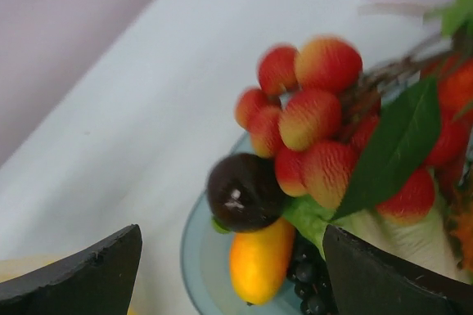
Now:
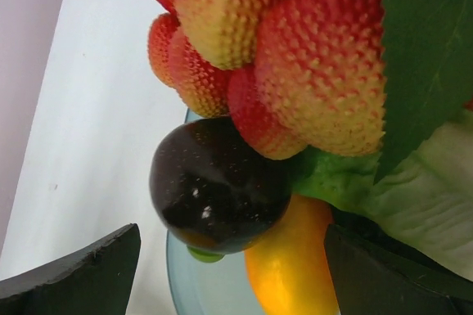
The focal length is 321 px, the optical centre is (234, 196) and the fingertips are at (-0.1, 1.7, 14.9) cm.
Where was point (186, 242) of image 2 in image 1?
[216, 216]
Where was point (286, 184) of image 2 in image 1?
[282, 209]
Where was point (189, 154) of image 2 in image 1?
[240, 171]
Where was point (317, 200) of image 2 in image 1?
[291, 225]
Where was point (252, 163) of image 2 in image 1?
[273, 190]
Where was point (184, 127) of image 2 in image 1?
[241, 154]
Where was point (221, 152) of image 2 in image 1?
[258, 177]
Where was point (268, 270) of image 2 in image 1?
[248, 252]
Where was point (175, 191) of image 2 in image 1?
[224, 185]
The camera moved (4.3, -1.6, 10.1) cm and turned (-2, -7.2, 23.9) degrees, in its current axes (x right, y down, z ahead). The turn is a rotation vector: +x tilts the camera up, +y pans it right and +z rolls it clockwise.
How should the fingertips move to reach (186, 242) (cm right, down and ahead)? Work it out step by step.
In image 1: (216, 216)
Lens distortion: small
Without the rotation = (216, 216) rotated by (2, 7.2, -23.9) degrees = (263, 202)
Parallax in x = 263 - 186 = 77 px
Pixels from centre = 263 - 234 = 29 px
Depth = (focal length · move right - pixels from centre · move ahead) / parallax = (321 · 4.3 - 29 · 10.1) / 77 = (1380.3 - 292.9) / 77 = 1087.4 / 77 = 14.1 cm
Right of the camera = (x - centre x) · depth / focal length = (186 - 234) · 14.1 / 321 = -2.1 cm
Down from the camera = (y - centre y) · depth / focal length = (242 - 196) · 14.1 / 321 = 2.0 cm
Offset = (right, down, depth) - fingertips = (-2.1, 2.0, 14.1) - (-0.1, 1.7, 14.9) = (-2.0, 0.3, -0.8) cm
Between the fingers? maybe
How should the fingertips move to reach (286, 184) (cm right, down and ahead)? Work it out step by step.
In image 1: (282, 209)
Lens distortion: small
Without the rotation = (282, 209) rotated by (2, 7.2, -23.9) degrees = (322, 169)
Parallax in x = 322 - 286 = 36 px
Pixels from centre = 322 - 234 = 88 px
Depth = (focal length · move right - pixels from centre · move ahead) / parallax = (321 · 4.3 - 88 · 10.1) / 36 = (1380.3 - 888.8) / 36 = 491.5 / 36 = 13.7 cm
Right of the camera = (x - centre x) · depth / focal length = (286 - 234) · 13.7 / 321 = 2.2 cm
Down from the camera = (y - centre y) · depth / focal length = (184 - 196) · 13.7 / 321 = -0.5 cm
Offset = (right, down, depth) - fingertips = (2.2, -0.5, 13.7) - (-0.1, 1.7, 14.9) = (2.3, -2.2, -1.2) cm
Between the fingers? no
